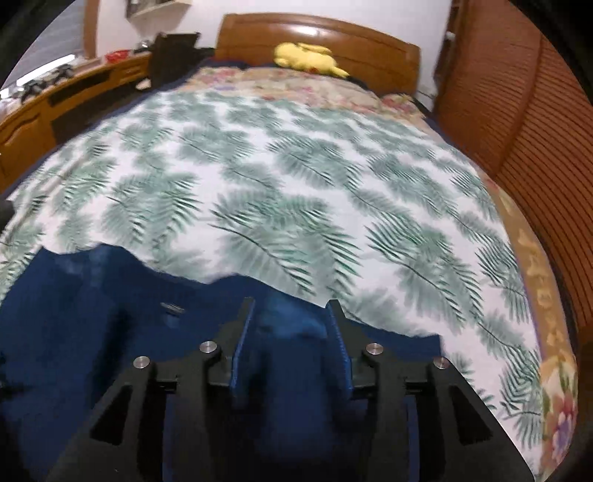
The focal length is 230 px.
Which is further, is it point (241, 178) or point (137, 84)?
point (137, 84)

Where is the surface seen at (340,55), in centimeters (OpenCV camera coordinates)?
(33.5, -127.4, 111.0)

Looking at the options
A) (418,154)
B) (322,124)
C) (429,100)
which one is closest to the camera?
(418,154)

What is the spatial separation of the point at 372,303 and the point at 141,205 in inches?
12.67

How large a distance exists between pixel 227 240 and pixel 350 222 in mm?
160

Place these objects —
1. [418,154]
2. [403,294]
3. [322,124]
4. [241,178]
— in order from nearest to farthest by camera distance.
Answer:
[403,294] < [241,178] < [418,154] < [322,124]

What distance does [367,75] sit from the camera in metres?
1.171

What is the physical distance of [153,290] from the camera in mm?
172

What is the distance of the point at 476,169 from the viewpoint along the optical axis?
16.18 inches

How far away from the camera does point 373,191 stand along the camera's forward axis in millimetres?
356

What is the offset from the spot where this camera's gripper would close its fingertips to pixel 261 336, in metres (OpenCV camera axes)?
(-0.023, 0.032, 0.033)

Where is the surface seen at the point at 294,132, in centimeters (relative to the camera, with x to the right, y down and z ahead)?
(1.0, -26.6, 49.0)

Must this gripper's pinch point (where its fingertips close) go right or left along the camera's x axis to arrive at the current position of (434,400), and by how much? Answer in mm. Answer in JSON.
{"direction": "right", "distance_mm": 45}

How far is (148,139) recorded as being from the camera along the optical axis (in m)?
0.408

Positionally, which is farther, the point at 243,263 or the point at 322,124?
the point at 322,124

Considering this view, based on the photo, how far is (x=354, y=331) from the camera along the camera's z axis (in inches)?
3.53

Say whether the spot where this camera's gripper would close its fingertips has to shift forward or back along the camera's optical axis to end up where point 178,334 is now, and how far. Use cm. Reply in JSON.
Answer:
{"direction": "forward", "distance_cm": 2.4}

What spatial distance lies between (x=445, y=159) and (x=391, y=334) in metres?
0.495

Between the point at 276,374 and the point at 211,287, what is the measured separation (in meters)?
0.086

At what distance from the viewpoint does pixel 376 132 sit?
1.877ft

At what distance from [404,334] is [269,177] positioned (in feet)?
0.933

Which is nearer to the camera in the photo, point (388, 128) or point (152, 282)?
point (152, 282)

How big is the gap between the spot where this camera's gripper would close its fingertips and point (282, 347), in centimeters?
5.0

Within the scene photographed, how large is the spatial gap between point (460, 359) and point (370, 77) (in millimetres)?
1657

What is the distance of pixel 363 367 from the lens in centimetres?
7.0

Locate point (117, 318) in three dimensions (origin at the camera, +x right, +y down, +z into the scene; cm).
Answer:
(-14.3, 6.0, 14.1)

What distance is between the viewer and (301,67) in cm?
107.1
